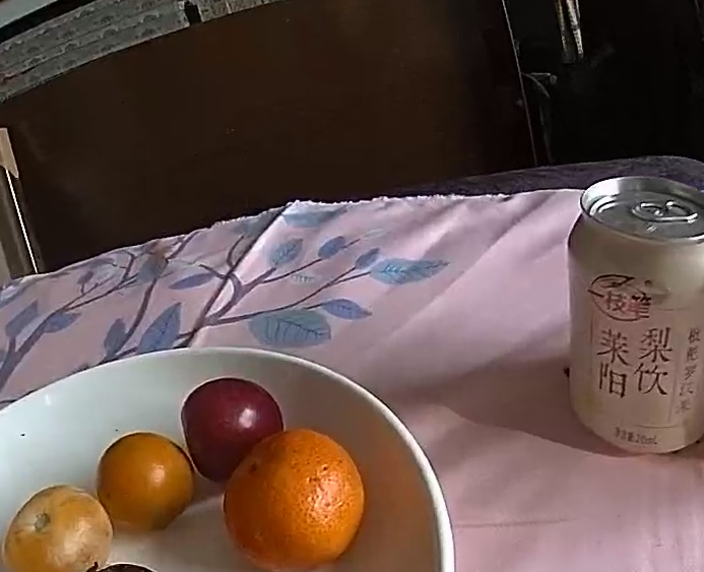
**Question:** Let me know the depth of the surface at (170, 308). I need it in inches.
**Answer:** 14.7 in

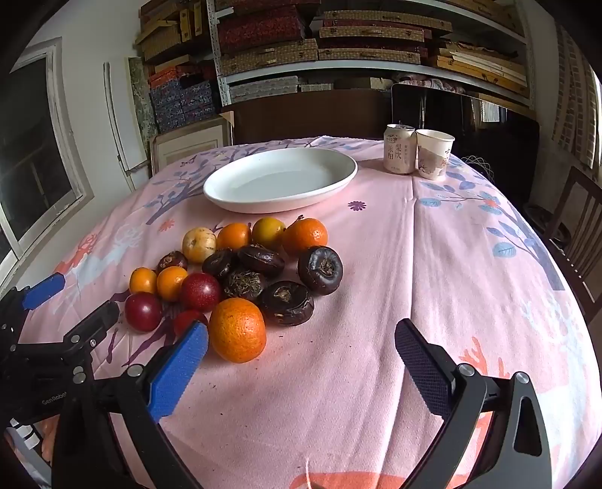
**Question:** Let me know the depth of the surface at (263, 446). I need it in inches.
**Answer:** 4.2 in

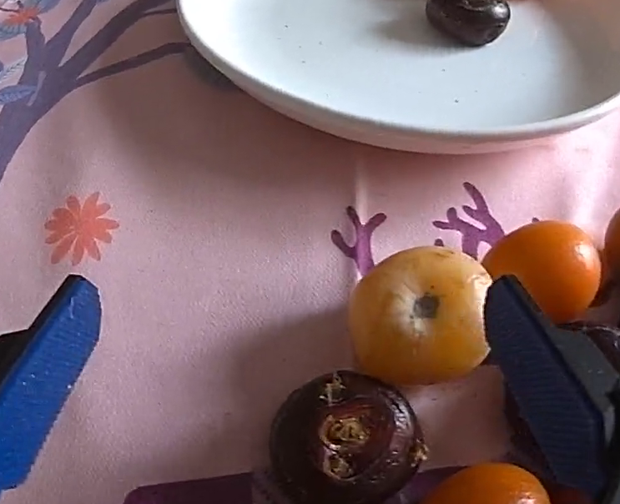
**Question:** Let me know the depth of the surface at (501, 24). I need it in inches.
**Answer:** 9.3 in

